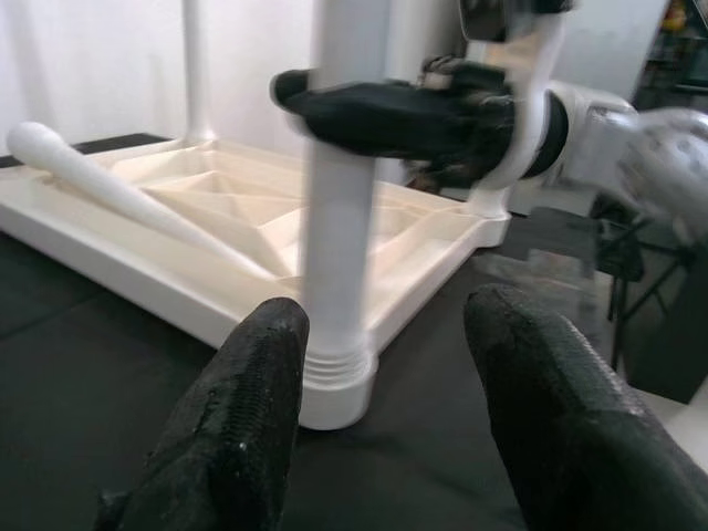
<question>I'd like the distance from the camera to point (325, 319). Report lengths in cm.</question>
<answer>25.8 cm</answer>
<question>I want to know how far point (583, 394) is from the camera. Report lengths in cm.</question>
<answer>6.1 cm</answer>
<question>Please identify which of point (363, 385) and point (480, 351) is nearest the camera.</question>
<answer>point (480, 351)</answer>
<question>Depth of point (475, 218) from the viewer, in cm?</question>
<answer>53.3 cm</answer>
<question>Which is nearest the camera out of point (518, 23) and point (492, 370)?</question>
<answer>point (492, 370)</answer>
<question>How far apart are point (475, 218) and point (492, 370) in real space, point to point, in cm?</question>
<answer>47.0 cm</answer>
